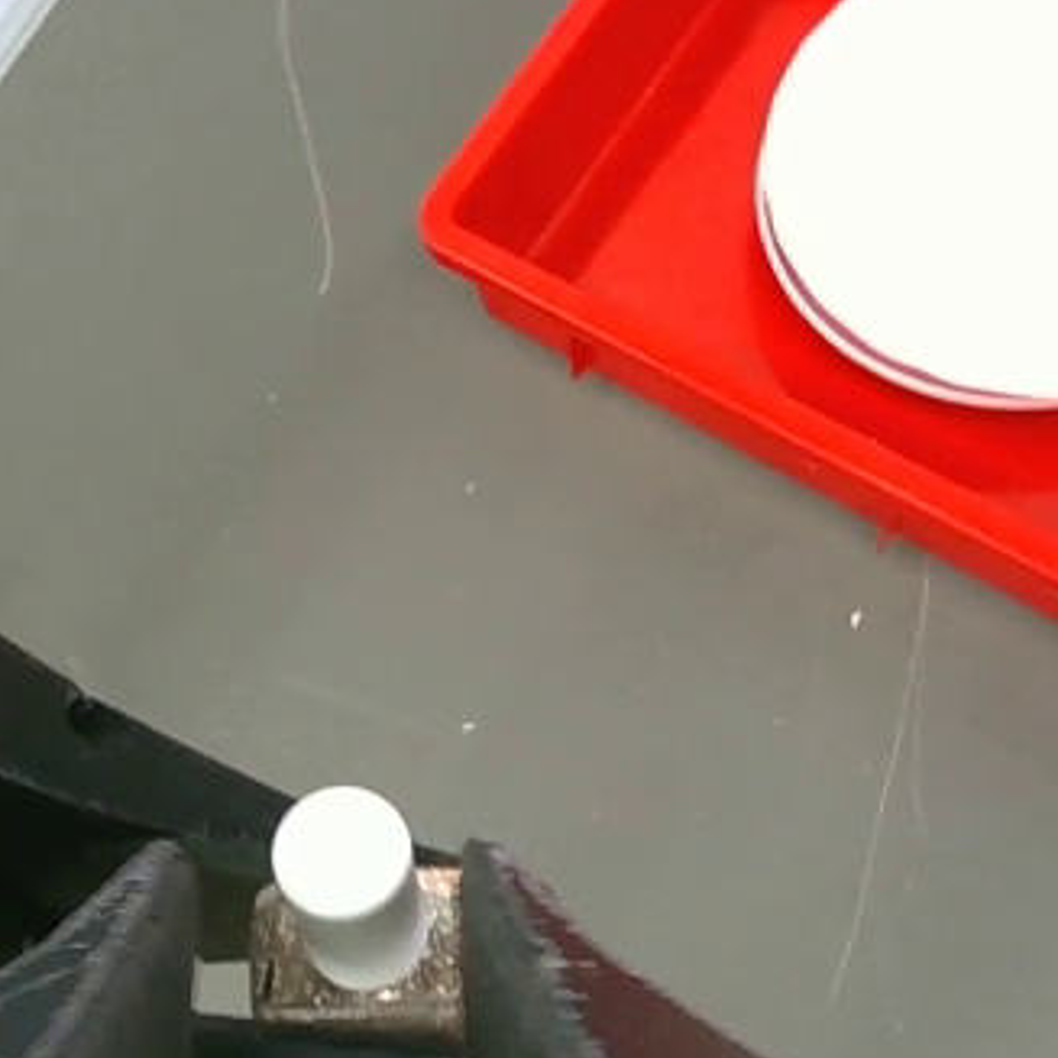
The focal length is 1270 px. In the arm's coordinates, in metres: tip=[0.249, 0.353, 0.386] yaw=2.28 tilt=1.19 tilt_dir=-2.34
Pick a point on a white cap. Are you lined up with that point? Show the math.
White cap: pixel (341, 842)
Spot straight below the gripper: (327, 865)
Gap right in the picture ≈ 0.003 m
Gap up in the picture ≈ 0.001 m
Picture right, in the arm's axes = (cos(yaw), sin(yaw)) = (cos(2.28), sin(2.28)) = (-0.651, 0.759)
Picture up, in the arm's axes = (-sin(yaw), cos(yaw)) = (-0.759, -0.651)
Move = gap right * picture right + gap up * picture up = 0.003 * (-0.651, 0.759) + 0.001 * (-0.759, -0.651) = (-0.003, 0.002) m
Goal = tip + move = (0.249, 0.353) + (-0.003, 0.002) = (0.246, 0.355) m
Length of the move = sqrt((-0.003)^2 + 0.002^2) = 0.004 m
Lined up (within 0.02 m)? 0.004 < 0.02, so yes
